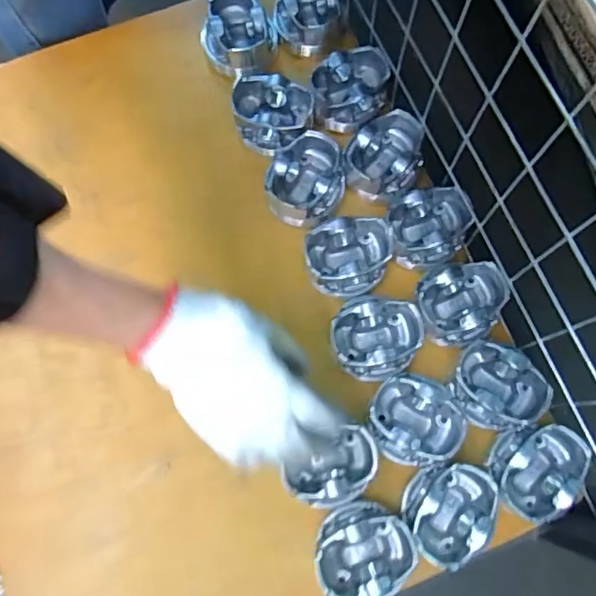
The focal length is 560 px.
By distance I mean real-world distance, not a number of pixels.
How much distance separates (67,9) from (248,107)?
23.4 centimetres

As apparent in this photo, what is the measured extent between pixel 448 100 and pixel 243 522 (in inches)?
16.56

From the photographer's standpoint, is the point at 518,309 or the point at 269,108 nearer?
the point at 518,309

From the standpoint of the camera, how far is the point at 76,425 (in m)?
0.517

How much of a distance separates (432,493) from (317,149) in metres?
0.334

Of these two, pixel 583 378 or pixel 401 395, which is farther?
pixel 401 395

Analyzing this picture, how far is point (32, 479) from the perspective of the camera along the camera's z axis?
50.9 centimetres

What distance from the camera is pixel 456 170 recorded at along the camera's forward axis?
503 millimetres

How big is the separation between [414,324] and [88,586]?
370 millimetres

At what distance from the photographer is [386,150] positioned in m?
0.572

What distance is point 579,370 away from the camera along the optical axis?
44.6cm

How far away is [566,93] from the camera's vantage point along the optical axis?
326 millimetres

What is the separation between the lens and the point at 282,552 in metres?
0.514

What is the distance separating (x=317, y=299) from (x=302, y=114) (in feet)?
0.631

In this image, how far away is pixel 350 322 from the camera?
0.511m

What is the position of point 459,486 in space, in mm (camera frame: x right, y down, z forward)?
(143, 166, 492)

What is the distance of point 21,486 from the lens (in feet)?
1.665

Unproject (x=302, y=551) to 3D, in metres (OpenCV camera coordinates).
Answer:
(0.004, 0.232, 0.511)

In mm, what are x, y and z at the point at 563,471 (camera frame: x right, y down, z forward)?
(230, 150, 482)

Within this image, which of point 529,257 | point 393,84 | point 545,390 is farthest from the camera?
point 393,84

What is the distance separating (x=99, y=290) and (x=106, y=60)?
42.5 cm

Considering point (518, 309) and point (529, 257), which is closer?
point (529, 257)

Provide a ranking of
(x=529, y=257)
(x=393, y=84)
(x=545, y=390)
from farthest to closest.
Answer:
(x=393, y=84) → (x=545, y=390) → (x=529, y=257)
